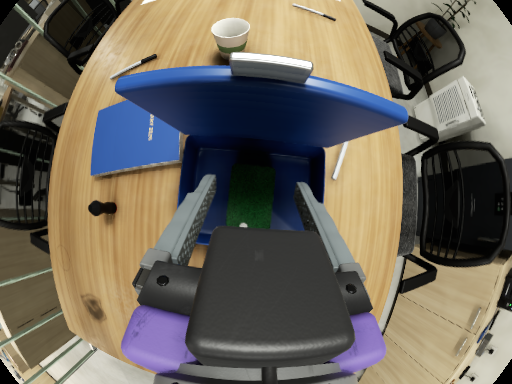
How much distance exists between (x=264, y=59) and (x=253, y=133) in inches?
5.15

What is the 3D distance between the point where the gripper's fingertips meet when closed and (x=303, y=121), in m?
0.07

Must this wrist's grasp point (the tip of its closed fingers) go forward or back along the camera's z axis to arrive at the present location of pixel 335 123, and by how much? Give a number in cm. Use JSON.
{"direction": "back", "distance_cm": 4.1}

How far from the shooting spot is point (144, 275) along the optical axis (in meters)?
0.06

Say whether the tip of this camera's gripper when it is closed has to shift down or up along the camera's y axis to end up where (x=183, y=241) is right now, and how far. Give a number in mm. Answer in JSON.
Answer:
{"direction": "down", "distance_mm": 30}

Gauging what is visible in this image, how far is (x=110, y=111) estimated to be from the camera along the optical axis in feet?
0.90

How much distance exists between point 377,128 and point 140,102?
17.8cm

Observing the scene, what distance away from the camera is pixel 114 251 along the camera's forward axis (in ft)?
0.91

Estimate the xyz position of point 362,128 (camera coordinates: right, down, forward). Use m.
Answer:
(0.085, -0.051, 0.124)

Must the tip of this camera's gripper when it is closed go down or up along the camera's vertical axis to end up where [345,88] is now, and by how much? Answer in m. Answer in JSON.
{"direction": "up", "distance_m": 0.054}

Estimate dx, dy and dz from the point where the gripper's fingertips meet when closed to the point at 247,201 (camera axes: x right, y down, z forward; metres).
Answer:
(-0.012, 0.019, 0.093)

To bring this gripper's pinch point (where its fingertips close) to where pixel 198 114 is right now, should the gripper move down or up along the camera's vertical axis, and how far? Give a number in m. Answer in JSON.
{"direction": "up", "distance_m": 0.059}

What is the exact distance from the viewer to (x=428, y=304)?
0.66 meters

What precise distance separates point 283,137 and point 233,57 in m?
0.14

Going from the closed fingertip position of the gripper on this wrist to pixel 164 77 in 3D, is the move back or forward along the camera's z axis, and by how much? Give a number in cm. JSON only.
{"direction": "back", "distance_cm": 8.8}

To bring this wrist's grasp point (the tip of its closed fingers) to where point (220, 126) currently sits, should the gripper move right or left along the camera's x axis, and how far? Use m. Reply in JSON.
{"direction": "left", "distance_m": 0.036}

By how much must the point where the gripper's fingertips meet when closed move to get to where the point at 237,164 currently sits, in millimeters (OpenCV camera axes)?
(-27, -35, 96)

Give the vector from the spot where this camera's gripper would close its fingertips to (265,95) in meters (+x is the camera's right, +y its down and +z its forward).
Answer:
(0.006, -0.051, -0.072)

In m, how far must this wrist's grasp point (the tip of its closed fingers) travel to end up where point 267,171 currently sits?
0.10

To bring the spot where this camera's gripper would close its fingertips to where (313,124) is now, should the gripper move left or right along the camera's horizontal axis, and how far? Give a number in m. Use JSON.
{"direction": "right", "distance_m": 0.048}
